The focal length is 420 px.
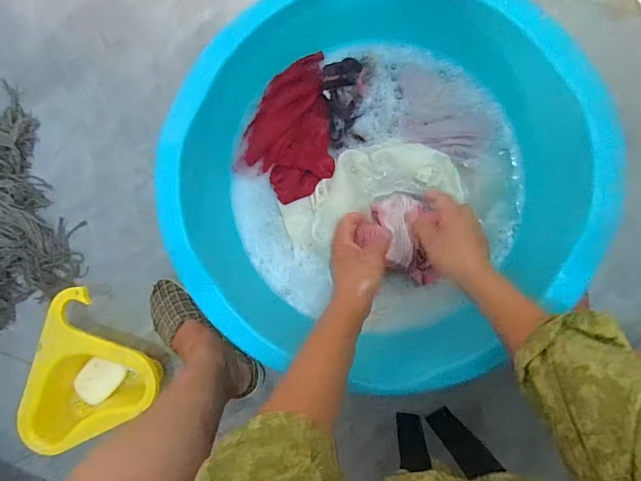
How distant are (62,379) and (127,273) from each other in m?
0.19

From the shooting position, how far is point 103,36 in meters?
0.70

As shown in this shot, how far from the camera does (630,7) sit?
60.0cm

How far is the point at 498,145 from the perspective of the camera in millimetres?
541

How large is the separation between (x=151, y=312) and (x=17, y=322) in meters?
0.26

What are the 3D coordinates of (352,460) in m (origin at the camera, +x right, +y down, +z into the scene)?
(0.049, 0.336, 0.638)

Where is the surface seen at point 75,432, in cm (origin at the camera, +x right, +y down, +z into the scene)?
(-40.2, 31.4, 68.7)

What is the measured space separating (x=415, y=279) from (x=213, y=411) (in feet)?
1.00

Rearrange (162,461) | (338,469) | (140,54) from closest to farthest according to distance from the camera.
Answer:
(338,469)
(162,461)
(140,54)

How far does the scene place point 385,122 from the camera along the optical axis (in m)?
0.56

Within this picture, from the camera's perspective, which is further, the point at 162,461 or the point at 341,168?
the point at 341,168

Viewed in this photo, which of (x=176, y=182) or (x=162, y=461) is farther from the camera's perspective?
(x=176, y=182)

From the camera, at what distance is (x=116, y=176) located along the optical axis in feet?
2.27

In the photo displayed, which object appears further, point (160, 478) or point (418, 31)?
point (418, 31)

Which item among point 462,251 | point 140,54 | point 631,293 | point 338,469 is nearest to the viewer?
point 338,469

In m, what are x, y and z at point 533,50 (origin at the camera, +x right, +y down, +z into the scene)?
(0.223, -0.198, 0.435)

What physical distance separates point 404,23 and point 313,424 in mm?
462

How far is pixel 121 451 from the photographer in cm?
34.8

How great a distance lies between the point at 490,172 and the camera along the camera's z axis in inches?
21.56

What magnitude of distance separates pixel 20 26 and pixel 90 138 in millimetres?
253

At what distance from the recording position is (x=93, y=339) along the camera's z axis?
625mm

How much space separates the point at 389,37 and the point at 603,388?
1.478ft

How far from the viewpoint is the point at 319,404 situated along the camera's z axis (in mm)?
363
